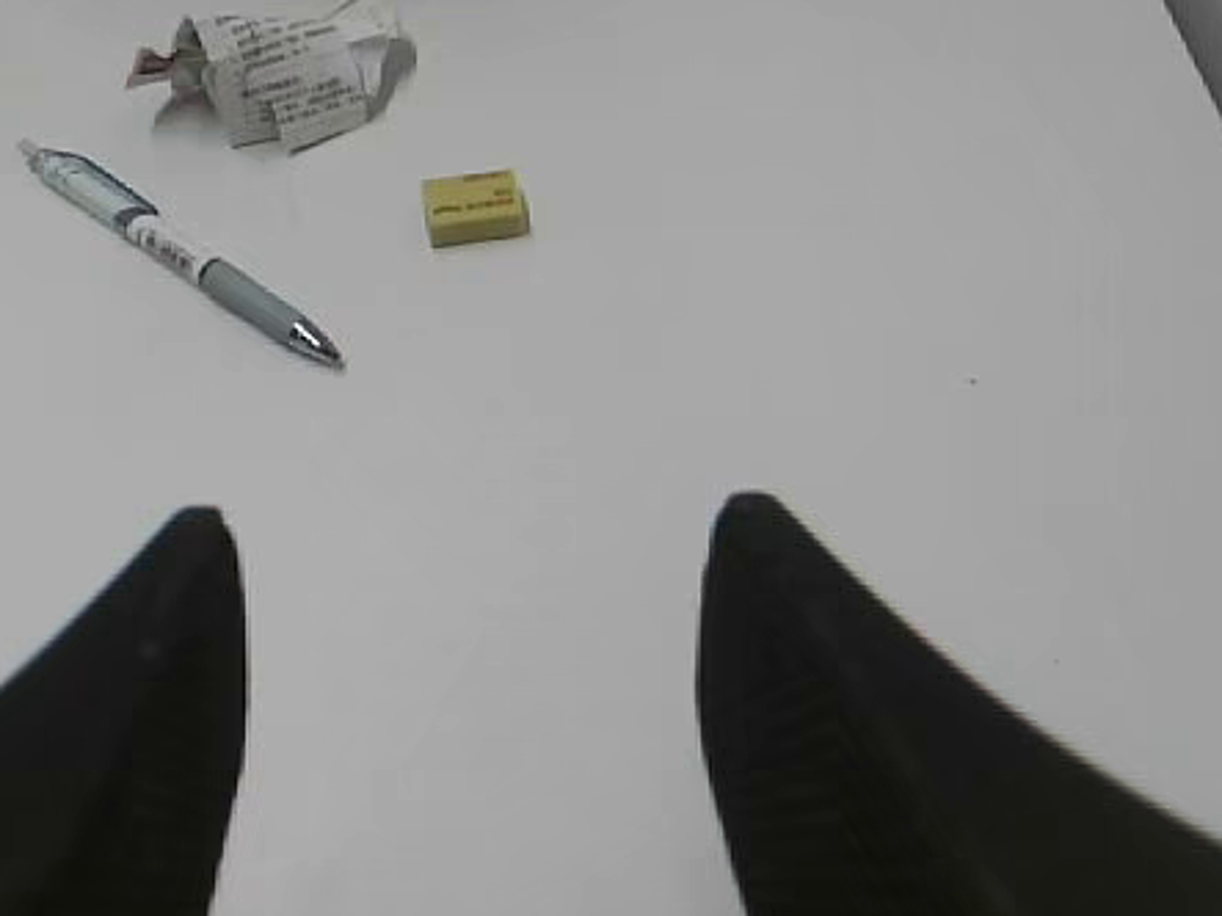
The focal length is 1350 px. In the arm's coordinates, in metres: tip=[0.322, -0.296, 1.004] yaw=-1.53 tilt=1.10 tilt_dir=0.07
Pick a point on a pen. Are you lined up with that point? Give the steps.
Pen: pixel (84, 180)
Where the gripper would land, going straight down: below the picture
Error right in the picture: about -0.136 m
Error up in the picture: about 0.267 m
Picture right, in the arm's axes = (cos(yaw), sin(yaw)) = (cos(-1.53), sin(-1.53)) = (0.041, -0.999)
Picture up, in the arm's axes = (-sin(yaw), cos(yaw)) = (0.999, 0.041)
Move = error right * picture right + error up * picture up = -0.136 * (0.041, -0.999) + 0.267 * (0.999, 0.041) = (0.261, 0.147) m
New position = tip + move = (0.322, -0.296) + (0.261, 0.147) = (0.583, -0.149) m
Distance to move = sqrt(0.261^2 + 0.147^2) = 0.300 m
Lined up (within 0.02 m)? 0.300 >= 0.02, so no
